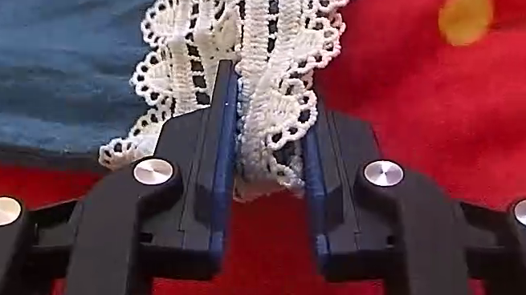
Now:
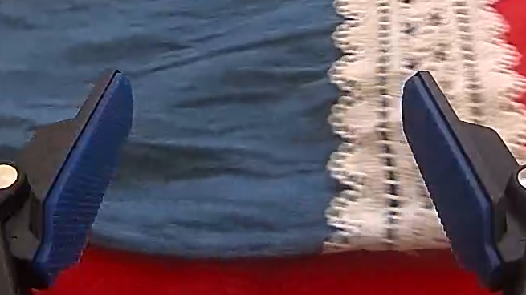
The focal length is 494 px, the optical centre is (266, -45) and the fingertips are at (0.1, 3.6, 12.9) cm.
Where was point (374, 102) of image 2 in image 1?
[184, 7]
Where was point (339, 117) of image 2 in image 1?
[150, 23]
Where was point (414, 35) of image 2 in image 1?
out of view
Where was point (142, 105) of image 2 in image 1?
[15, 20]
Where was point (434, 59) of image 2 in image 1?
out of view
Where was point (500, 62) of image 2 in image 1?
out of view
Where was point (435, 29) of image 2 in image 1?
out of view
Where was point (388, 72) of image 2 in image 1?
out of view
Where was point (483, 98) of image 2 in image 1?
[284, 7]
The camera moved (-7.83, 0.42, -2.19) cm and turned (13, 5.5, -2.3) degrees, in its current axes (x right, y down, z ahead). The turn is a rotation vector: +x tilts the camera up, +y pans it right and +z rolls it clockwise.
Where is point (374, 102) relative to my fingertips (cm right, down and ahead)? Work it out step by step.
In image 1: (184, 7)
Lens distortion: small
With the camera's turn undone = (184, 7) rotated by (-13, -5.5, 2.3) degrees = (124, 123)
Shift in x = 124 - 374 = -250 px
Pixels from centre = 124 - 266 = -142 px
Depth = (focal length * move right - pixels from centre * move ahead) / shift = (494 * (-7.83) - (-142) * (-2.19)) / (-250) = (-3868.02 - 310.98) / (-250) = -4179 / (-250) = 16.7 cm
Right of the camera: about 3.8 cm
Down from the camera: about 5.3 cm
Offset = (right, down, depth) - fingertips = (3.8, 5.3, 16.7) - (0.1, 3.6, 12.9) = (3.7, 1.7, 3.8) cm
Between the fingers? no
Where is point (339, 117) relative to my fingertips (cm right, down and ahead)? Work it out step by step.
In image 1: (150, 23)
Lens distortion: small
With the camera's turn undone = (150, 23) rotated by (-13, -5.5, 2.3) degrees = (84, 141)
Shift in x = 84 - 339 = -255 px
Pixels from centre = 84 - 266 = -182 px
Depth = (focal length * move right - pixels from centre * move ahead) / shift = (494 * (-7.83) - (-182) * (-2.19)) / (-255) = (-3868.02 - 398.58) / (-255) = -4266.6 / (-255) = 16.7 cm
Right of the camera: about 2.6 cm
Down from the camera: about 5.8 cm
Offset = (right, down, depth) - fingertips = (2.6, 5.8, 16.7) - (0.1, 3.6, 12.9) = (2.5, 2.2, 3.8) cm
Between the fingers? no
